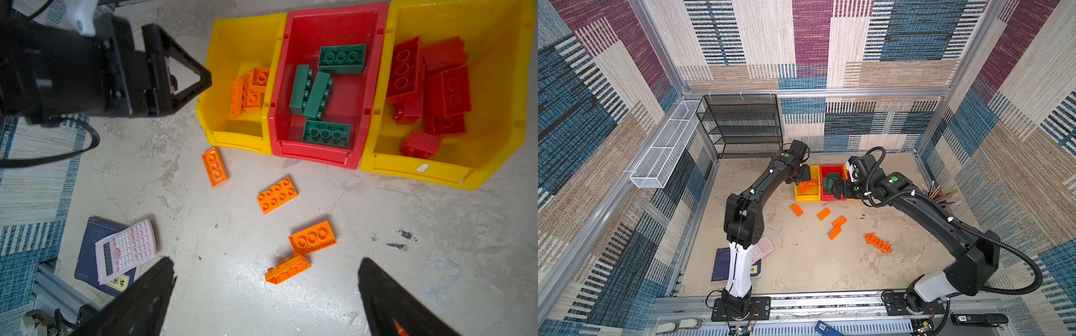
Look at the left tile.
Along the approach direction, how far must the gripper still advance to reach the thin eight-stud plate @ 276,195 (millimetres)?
about 192 millimetres
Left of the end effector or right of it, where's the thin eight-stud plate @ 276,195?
right
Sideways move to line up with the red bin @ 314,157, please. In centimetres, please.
right: 7.1 centimetres
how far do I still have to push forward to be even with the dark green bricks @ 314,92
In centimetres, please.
about 22.9 centimetres
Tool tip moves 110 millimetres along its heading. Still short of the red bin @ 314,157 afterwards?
yes
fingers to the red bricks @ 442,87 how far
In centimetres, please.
about 26.2 centimetres
